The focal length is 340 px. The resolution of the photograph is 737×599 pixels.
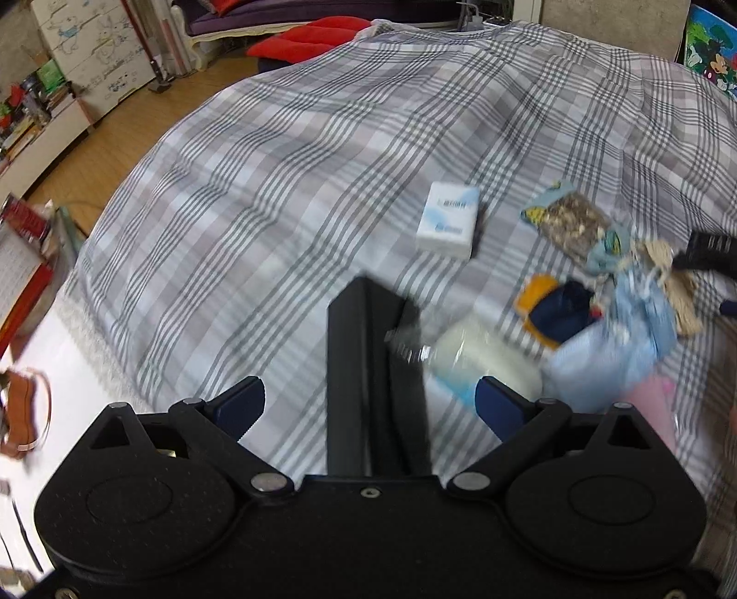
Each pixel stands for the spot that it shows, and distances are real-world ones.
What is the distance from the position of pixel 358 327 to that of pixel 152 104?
7.211 ft

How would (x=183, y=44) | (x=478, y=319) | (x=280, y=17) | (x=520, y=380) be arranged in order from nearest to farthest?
(x=520, y=380)
(x=478, y=319)
(x=280, y=17)
(x=183, y=44)

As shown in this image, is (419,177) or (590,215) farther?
(419,177)

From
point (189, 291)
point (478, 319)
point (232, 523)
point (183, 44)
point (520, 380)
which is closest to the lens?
point (232, 523)

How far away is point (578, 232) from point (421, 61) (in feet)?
1.180

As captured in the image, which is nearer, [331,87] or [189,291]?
[189,291]

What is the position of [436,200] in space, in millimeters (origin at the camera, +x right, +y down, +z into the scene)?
(60, -94, 311)

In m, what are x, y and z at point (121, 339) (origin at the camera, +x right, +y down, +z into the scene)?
(-0.301, 0.046, 0.330)

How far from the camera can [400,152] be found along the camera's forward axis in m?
0.346

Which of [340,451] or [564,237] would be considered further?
[564,237]

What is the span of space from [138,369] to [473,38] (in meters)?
0.809

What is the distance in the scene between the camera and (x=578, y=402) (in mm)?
189

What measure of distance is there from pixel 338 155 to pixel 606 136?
1.279 ft

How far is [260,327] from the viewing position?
0.971ft

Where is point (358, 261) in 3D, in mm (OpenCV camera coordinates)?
(-13, -36, 320)

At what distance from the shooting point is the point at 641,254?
0.253 m

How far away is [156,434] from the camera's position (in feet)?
0.241

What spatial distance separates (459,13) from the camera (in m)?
0.850

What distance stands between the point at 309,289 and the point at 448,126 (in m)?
0.240

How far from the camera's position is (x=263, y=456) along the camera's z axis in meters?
0.246

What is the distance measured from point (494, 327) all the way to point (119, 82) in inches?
104.68

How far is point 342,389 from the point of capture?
0.772 feet

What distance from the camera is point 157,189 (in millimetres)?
394
